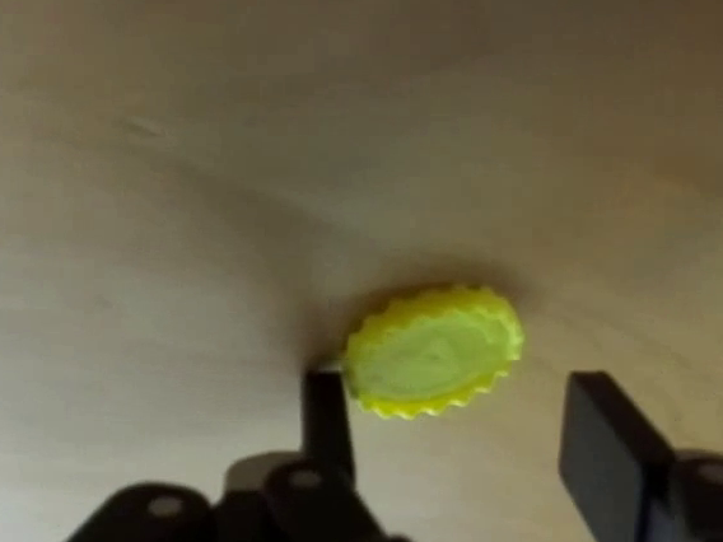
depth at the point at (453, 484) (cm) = 21.2
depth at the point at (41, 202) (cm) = 11.7
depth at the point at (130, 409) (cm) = 15.7
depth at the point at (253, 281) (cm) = 14.0
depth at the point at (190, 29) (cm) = 10.5
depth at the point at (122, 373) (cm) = 14.9
